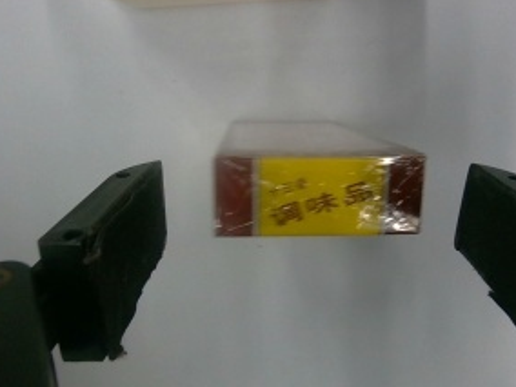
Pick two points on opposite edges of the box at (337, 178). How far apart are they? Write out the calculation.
Actual span ≈ 5.7 cm
Edges: (215, 178), (422, 178)
Span in pixels = 422 - 215 = 207 px
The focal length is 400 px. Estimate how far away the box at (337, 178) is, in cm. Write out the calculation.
Distance = focal length · actual span / span in pixels = 400 · 5.7 / 207 = 11.0 cm
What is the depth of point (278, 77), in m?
0.22
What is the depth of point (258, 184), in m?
0.11
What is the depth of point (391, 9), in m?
0.22
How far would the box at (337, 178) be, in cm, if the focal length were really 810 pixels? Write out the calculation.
Distance = focal length · actual span / span in pixels = 810 · 5.7 / 207 = 22.3 cm
